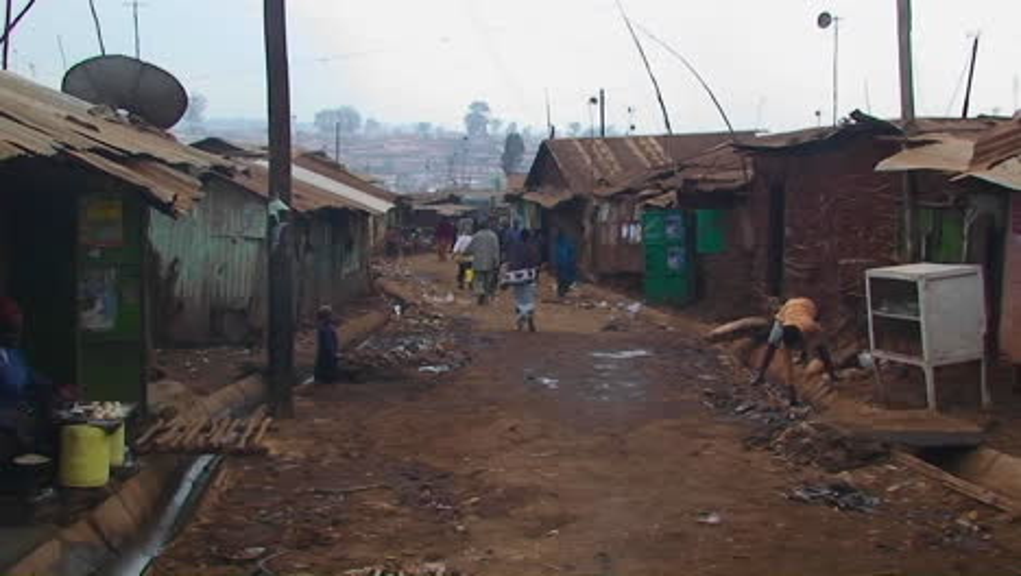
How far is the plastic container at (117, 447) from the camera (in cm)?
768.0
